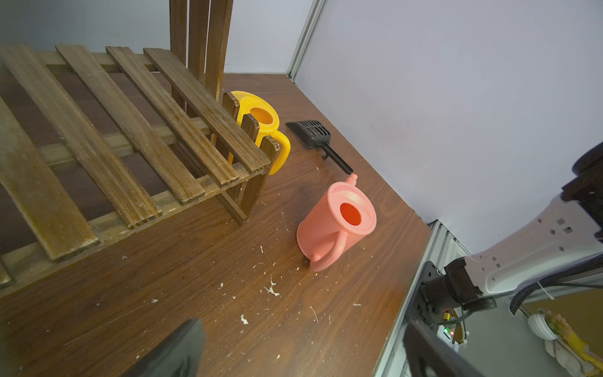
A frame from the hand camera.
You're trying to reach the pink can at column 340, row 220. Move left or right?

Going by the photo, right.

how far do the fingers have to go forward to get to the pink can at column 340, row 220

I'd say 21.1 cm.

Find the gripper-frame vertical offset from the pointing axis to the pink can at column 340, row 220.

The gripper should go 7.6 cm down.

